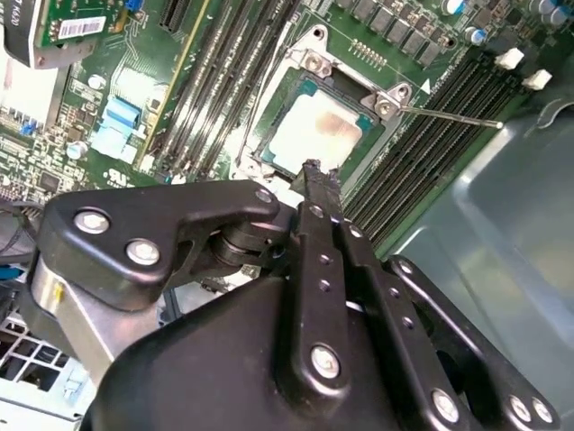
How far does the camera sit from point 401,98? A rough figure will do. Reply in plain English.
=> Approximately 0.20 m.
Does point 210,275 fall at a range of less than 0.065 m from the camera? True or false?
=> False.
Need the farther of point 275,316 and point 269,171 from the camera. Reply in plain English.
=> The more distant is point 269,171.
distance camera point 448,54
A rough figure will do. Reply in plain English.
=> I'd say 0.19 m.
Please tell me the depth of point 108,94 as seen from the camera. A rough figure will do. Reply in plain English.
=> 0.20 m from the camera.
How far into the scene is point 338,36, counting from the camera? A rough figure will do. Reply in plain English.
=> 0.18 m or so.
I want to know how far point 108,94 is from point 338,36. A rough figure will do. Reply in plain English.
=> It's about 0.13 m.
